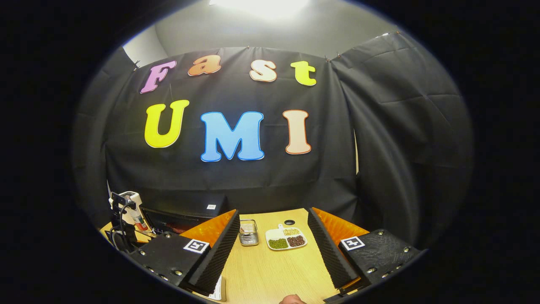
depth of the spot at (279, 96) Roughly 735 millimeters from the viewpoint.
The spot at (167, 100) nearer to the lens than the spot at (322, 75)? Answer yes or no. yes
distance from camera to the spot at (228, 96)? About 680 millimeters.
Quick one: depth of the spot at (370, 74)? 524 millimeters from the camera.
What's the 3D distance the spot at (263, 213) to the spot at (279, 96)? About 770 millimeters apart.
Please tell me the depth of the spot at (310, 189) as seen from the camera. Its depth is about 751 millimeters.
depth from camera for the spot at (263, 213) Depth: 688 millimeters.
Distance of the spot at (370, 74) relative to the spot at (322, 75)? Somewhere around 377 millimeters.
